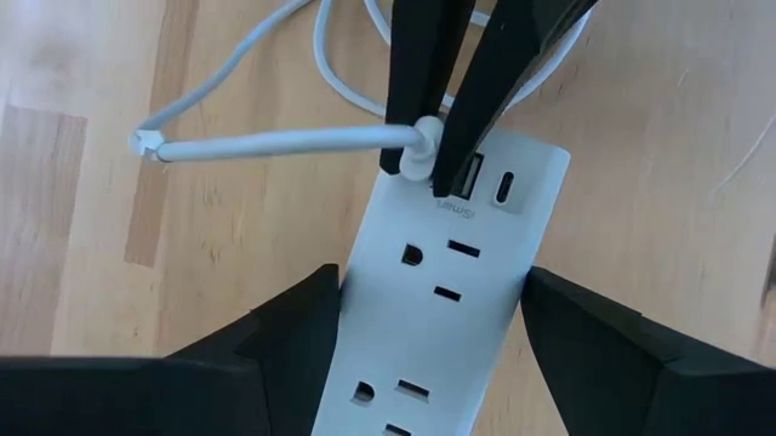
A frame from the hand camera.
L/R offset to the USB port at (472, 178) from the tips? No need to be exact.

Right 0.01 m.

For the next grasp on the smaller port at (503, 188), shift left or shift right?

Right.

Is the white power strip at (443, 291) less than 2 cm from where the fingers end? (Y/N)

Y.

